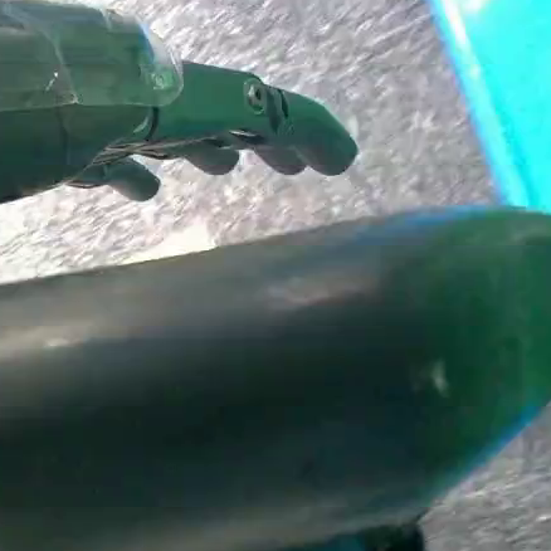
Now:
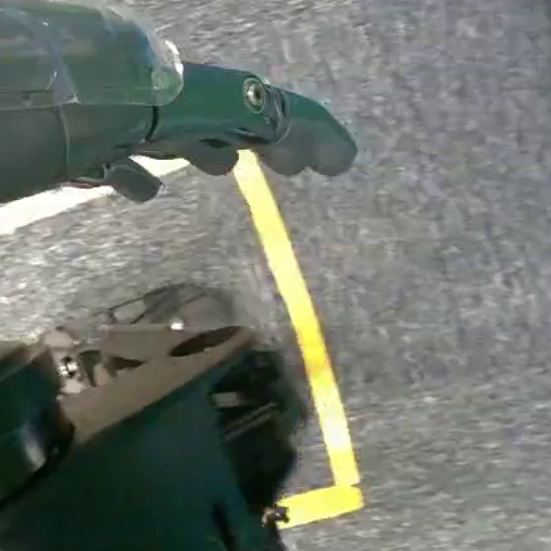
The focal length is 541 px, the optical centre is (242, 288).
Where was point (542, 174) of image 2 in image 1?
out of view
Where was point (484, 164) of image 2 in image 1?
out of view
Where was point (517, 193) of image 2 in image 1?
out of view
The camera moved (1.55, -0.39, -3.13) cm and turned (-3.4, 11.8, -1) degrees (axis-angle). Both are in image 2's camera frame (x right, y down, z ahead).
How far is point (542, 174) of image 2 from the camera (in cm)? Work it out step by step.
Match in image 1: out of view, so can't triangulate
Estimated depth ≈ 56.8 cm
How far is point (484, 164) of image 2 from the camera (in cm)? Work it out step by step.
Match in image 1: out of view, so can't triangulate
Estimated depth ≈ 56.8 cm
